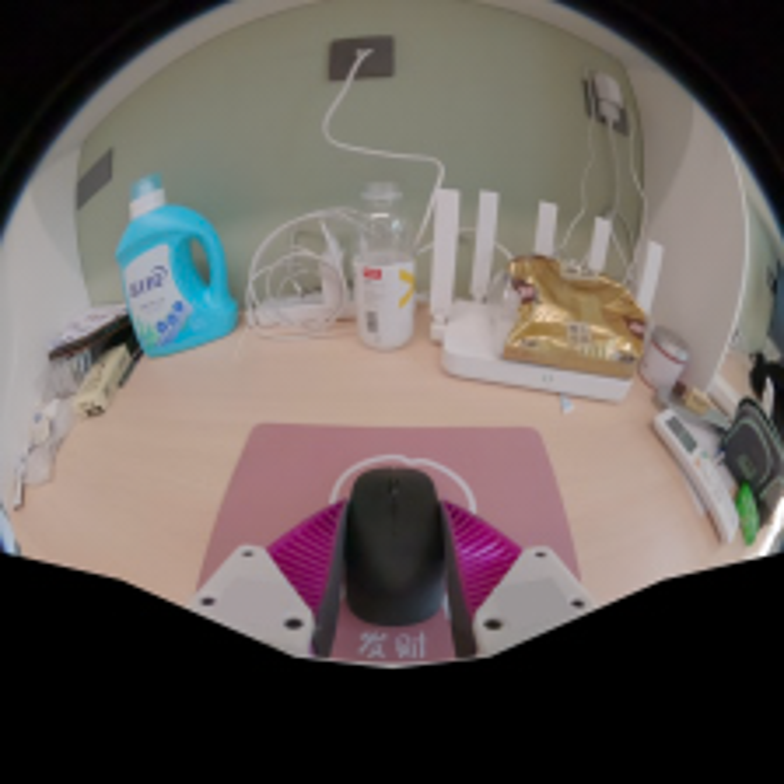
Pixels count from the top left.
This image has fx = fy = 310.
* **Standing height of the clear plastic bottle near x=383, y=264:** 6.9in
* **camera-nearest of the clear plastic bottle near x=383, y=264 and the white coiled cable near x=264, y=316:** the clear plastic bottle
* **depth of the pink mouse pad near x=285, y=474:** 8.8in
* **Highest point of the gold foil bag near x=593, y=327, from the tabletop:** 4.7in
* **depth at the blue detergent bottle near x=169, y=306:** 12.8in
